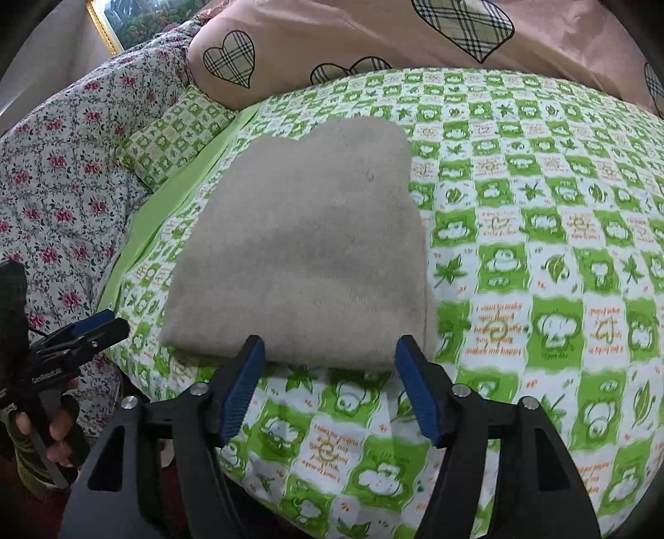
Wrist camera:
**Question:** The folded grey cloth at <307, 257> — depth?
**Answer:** 18.1 centimetres

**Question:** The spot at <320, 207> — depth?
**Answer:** 19.9 centimetres

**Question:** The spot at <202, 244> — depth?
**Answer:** 22.3 centimetres

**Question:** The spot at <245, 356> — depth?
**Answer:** 9.9 centimetres

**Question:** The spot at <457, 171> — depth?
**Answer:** 24.1 centimetres

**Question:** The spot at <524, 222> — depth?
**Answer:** 16.3 centimetres

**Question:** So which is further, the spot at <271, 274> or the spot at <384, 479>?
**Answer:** The spot at <271, 274>

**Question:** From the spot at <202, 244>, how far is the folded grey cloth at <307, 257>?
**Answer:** 11.6 centimetres

